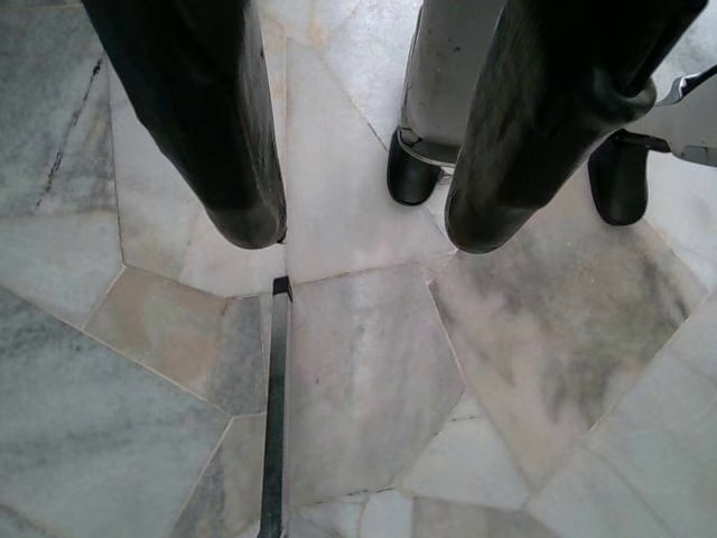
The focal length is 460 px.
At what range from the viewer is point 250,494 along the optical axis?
0.623 m

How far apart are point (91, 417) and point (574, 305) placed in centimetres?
68.3

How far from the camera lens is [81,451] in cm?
61.7

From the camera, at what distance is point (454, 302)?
0.635 m

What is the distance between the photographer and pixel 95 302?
620 millimetres

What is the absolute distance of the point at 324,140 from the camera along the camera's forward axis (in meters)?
0.613

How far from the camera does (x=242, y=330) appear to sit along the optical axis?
24.55 inches

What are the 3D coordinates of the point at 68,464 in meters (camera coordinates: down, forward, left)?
(0.274, 0.616, 0.394)

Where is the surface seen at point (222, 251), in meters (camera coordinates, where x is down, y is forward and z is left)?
(-0.015, 0.624, 0.187)

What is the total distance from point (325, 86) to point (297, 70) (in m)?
0.043

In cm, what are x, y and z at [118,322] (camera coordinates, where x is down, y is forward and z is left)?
(8.2, 62.1, 32.9)

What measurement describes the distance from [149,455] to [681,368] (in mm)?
753

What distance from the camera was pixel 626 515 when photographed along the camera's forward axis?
0.646m

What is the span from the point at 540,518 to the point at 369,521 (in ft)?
0.797

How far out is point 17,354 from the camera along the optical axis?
2.017ft

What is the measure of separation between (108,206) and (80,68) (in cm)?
18.9

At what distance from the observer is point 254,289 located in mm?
624

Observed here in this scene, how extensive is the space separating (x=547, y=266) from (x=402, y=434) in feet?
1.015
